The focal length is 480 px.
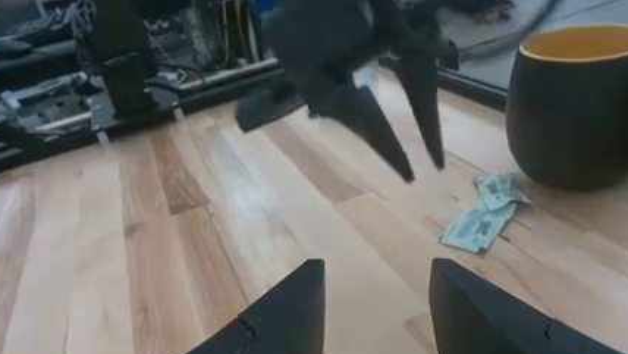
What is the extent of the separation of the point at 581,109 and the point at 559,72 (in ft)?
0.093

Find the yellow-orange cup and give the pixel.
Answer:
(583, 96)

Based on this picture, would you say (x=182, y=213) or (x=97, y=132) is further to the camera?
(x=97, y=132)

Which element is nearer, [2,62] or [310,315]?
[310,315]

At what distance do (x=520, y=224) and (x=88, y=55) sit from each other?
0.568 meters

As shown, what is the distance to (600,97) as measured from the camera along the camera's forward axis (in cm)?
30.3

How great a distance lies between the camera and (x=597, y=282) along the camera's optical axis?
27.5 centimetres

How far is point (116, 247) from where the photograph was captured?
42.6 cm

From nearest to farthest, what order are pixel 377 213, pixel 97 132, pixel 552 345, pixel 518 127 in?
pixel 552 345 < pixel 518 127 < pixel 377 213 < pixel 97 132

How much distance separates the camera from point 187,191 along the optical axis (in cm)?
49.8

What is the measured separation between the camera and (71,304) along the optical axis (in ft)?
1.197

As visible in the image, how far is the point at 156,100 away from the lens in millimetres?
716

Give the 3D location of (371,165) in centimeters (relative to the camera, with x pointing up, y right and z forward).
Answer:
(1.1, 5.7, 46.4)

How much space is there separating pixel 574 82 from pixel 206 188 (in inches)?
13.58

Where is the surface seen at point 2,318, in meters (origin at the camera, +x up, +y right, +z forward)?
(-0.108, -0.239, 0.368)

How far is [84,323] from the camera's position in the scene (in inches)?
13.47

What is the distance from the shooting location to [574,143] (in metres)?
0.321

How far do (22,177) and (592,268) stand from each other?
0.649m
